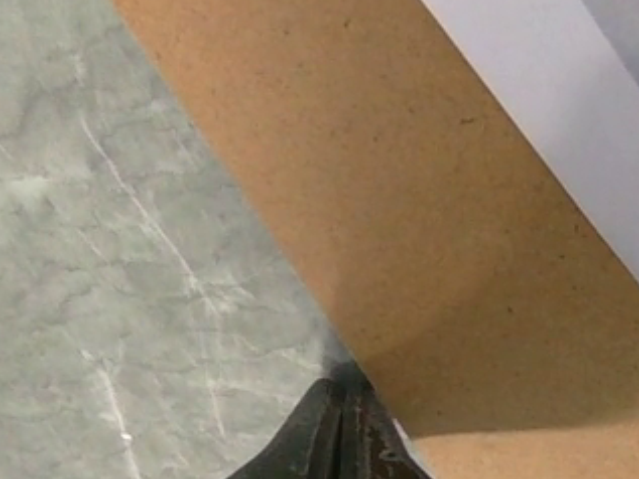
How distant is the spot at column 410, row 449 from the spot at column 379, row 63?
(a) 5.0 in
(b) 2.8 in
(c) 8.9 in
(b) 2.8 in
I'd like the distance from the camera to the spot at column 410, row 449.
(a) 5.7 in
(b) 8.6 in
(a) 5.7 in
How far is the spot at column 47, row 268 located from the spot at column 595, row 357?
(a) 1.2 in
(b) 2.1 in
(c) 3.8 in
(d) 0.7 in
(c) 3.8 in
For this image, determine the depth of the spot at column 379, row 63.
(a) 7.8 in
(b) 3.9 in
(b) 3.9 in
